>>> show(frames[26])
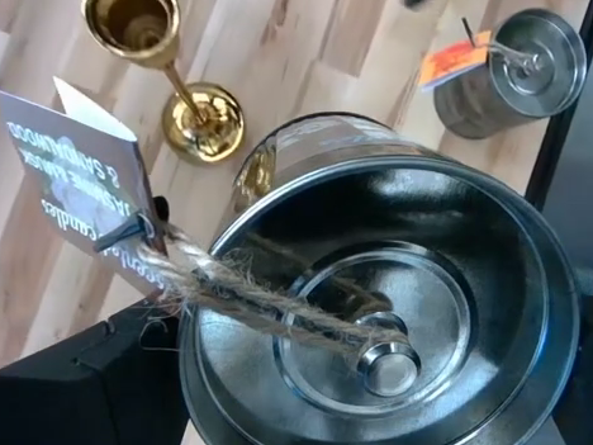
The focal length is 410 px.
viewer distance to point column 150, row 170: 34.0 cm
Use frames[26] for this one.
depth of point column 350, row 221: 7.7 cm
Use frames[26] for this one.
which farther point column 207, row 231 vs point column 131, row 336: Point column 207, row 231
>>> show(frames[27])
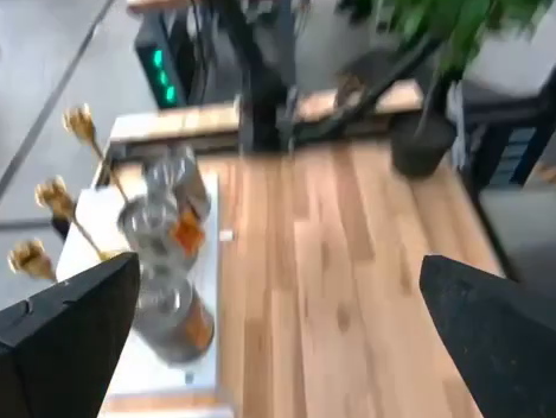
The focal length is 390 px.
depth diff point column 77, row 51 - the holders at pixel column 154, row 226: 288.7 cm
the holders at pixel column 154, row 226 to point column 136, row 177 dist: 46.0 cm
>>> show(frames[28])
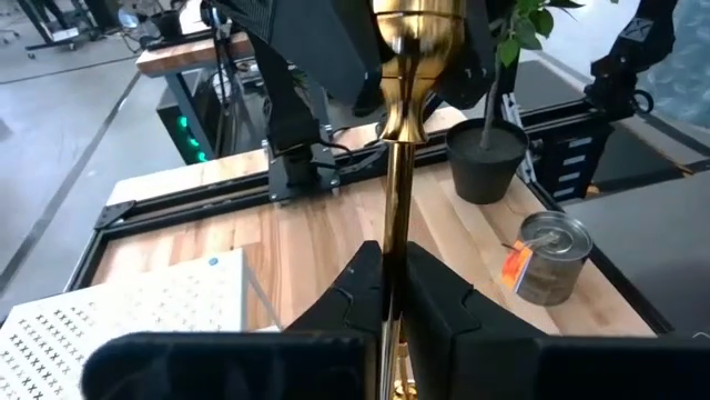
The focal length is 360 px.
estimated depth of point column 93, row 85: 380.7 cm
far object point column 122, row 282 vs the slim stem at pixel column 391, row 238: Point column 122, row 282
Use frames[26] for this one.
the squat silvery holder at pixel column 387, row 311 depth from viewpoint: 7.5 cm
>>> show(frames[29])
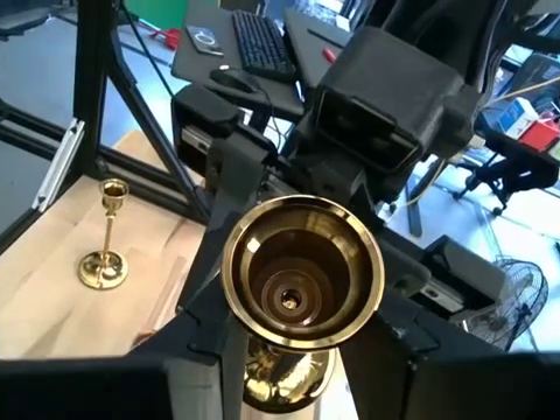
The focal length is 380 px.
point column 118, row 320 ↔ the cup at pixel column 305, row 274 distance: 46.8 cm
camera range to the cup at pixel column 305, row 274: 9.7 cm
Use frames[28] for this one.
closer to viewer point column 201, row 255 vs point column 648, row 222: Point column 201, row 255
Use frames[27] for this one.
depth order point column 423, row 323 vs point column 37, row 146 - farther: Point column 37, row 146
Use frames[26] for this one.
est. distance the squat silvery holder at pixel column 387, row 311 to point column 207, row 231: 28.5 cm
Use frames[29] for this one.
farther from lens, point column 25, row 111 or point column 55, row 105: Point column 55, row 105
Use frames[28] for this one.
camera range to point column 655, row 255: 149.0 cm
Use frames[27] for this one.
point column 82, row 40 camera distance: 346.8 cm
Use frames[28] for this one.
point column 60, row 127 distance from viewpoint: 315.1 cm
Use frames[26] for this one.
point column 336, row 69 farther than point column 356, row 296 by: 27.5 cm
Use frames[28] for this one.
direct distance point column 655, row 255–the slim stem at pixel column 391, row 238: 187.8 cm
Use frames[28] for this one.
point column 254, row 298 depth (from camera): 51.1 cm
